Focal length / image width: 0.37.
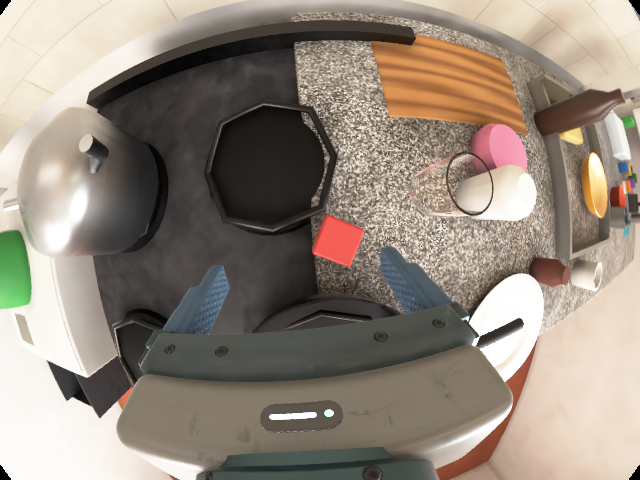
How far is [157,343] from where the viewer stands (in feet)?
0.215

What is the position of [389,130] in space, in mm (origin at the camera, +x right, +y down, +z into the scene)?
(102, -161, 311)

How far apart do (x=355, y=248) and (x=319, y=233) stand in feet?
0.148

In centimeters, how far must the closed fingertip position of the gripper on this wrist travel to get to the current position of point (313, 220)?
15.9

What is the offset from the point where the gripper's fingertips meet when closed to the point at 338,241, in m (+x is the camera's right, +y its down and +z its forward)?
(0.033, -0.019, 0.107)

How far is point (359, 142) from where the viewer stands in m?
0.310

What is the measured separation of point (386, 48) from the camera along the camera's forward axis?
29.9 cm

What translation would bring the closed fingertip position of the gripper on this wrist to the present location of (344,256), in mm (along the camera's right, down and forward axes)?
(40, -1, 108)

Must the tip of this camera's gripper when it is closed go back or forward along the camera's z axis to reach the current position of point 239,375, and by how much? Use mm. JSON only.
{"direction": "back", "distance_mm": 106}

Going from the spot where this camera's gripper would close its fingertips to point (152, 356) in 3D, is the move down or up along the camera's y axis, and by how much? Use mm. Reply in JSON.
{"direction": "down", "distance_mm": 20}

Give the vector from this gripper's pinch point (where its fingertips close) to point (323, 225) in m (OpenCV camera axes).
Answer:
(0.016, -0.037, 0.106)

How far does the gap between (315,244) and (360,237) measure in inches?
2.08

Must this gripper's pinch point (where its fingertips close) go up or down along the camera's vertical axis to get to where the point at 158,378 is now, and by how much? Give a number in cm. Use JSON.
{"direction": "down", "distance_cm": 2.2}

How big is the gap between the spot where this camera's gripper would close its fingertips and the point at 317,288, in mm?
180

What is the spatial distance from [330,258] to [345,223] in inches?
1.72

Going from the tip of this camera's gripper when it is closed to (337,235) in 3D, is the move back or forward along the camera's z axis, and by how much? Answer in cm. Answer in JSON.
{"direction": "forward", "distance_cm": 10.6}

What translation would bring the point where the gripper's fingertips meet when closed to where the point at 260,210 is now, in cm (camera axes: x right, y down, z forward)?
(-6.8, -6.0, 14.5)

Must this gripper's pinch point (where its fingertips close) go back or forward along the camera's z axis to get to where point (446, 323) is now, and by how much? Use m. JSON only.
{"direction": "back", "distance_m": 0.095}

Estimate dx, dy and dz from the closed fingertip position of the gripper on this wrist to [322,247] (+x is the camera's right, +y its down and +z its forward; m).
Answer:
(0.015, -0.012, 0.106)

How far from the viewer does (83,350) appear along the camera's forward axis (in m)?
0.403
